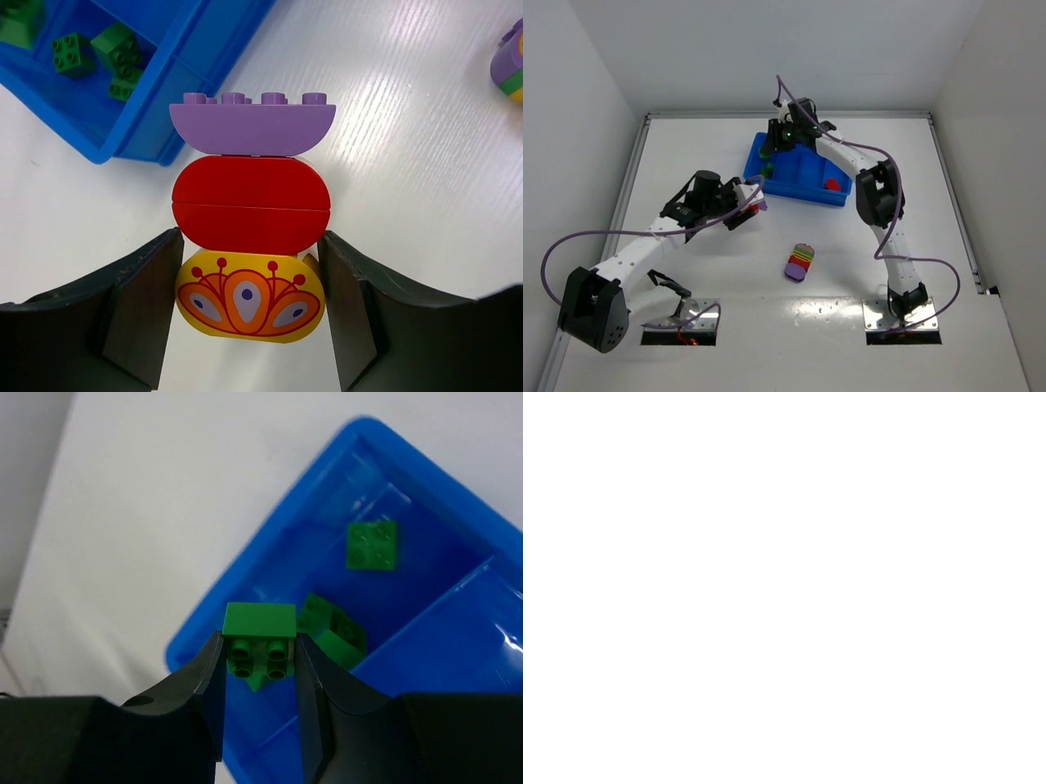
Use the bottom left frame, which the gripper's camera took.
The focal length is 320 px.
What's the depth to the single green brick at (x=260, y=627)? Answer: Looks like 5.1 inches.
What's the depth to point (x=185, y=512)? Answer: Looks like 13.0 inches.
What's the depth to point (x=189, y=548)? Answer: Looks like 13.0 inches.
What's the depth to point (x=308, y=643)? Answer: Looks like 4.8 inches.
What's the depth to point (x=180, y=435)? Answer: Looks like 13.1 inches.
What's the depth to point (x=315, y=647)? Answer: Looks like 4.6 inches.
